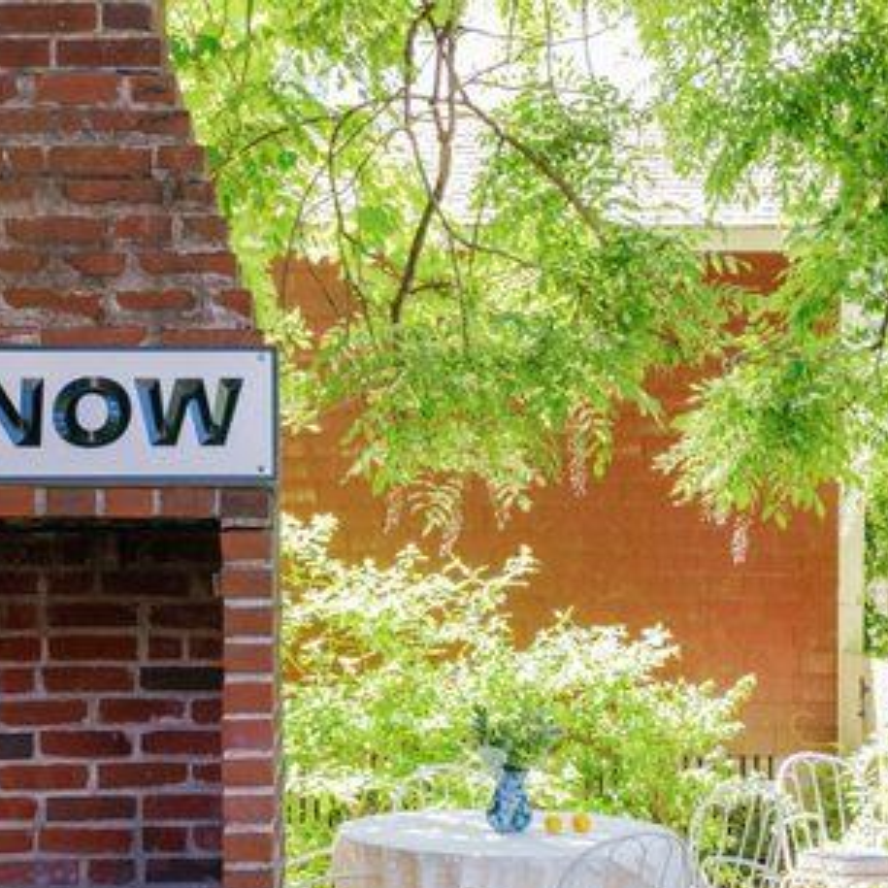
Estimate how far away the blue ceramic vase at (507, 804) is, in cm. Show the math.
Endpoints: (509, 766), (509, 834)
Physical span ≈ 24.2 cm
Apparent span = 834 - 766 = 68 px
Focal length ≈ 1760 px
Depth = focal length × physical span / apparent span = 1760 × 24.2 / 68 = 626.4 cm
